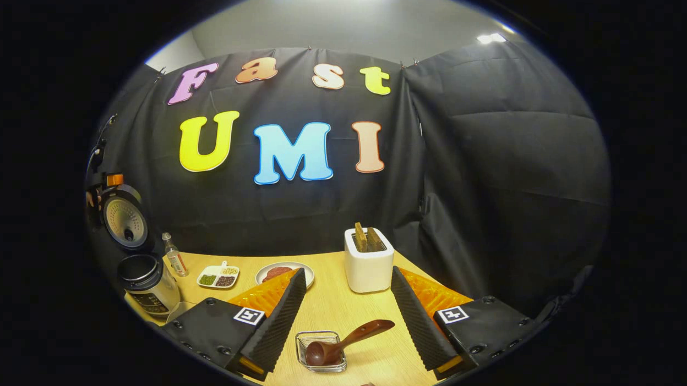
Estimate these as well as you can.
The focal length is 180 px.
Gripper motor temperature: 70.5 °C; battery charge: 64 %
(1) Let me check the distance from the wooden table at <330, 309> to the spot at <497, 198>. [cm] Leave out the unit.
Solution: 75.3
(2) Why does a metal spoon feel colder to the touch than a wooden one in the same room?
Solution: Metal conducts heat away from your hand faster than wood does.
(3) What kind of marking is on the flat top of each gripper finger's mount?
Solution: Each has a square black-and-white marker printed on it.
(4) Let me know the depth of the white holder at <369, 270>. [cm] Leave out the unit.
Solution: 40.4
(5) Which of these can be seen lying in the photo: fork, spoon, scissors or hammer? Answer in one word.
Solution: Spoon
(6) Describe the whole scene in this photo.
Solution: A fisheye view shows a gripper with two black and orange fingers over a light wooden table. On the table are a wire basket with a dark brown spoon, a white container, some dishes and a bottle. Behind it, colourful letters spelling "Fast UMI" hang on a black cloth.
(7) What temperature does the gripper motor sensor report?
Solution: 70.5 °C
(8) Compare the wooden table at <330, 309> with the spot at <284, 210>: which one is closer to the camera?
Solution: wooden table at <330, 309>
